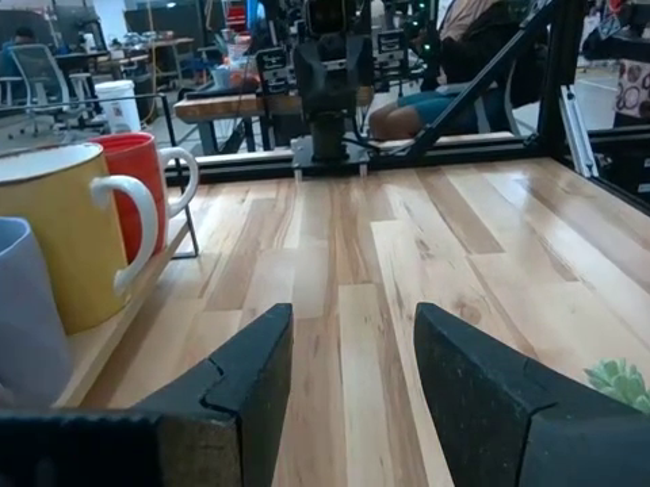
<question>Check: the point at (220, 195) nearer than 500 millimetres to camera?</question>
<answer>No</answer>
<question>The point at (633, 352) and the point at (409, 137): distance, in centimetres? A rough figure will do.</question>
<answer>Approx. 197 centimetres</answer>
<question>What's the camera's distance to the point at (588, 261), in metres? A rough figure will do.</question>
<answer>Approx. 0.43 metres</answer>
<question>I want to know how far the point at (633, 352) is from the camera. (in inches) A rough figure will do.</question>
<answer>Approx. 12 inches</answer>
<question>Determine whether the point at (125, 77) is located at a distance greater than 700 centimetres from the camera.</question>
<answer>No</answer>
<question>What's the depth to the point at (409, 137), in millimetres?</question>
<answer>Approx. 2182 millimetres</answer>
